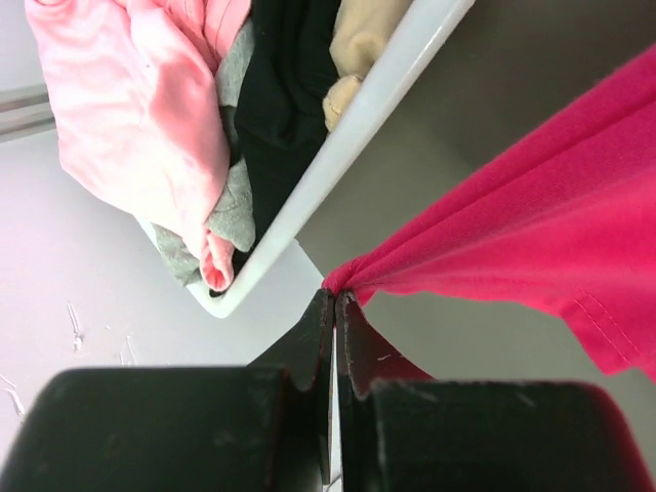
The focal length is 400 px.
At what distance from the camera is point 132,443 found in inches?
1.21

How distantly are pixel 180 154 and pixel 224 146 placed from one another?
23mm

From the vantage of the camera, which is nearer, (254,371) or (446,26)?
(254,371)

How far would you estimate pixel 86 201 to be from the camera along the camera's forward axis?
375mm

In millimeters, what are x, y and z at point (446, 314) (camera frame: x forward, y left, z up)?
(298, -84, -50)

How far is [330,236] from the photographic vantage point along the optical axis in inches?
13.85

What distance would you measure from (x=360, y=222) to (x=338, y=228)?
0.028 metres

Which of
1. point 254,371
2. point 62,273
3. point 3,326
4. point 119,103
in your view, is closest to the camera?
point 254,371

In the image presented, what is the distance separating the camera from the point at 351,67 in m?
0.158

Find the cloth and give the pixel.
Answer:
(533, 195)

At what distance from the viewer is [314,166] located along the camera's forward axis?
0.159m

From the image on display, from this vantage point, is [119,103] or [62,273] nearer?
[119,103]

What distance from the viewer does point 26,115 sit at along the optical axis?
37.1 cm

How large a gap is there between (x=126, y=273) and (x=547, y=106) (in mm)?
356

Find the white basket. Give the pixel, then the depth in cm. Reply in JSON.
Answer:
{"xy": [349, 133], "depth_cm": 14.0}

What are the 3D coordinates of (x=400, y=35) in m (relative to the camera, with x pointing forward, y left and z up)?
(0.114, -0.019, 0.061)

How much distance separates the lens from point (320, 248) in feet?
1.216

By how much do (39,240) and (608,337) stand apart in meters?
0.423

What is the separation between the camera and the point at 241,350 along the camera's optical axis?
389 mm
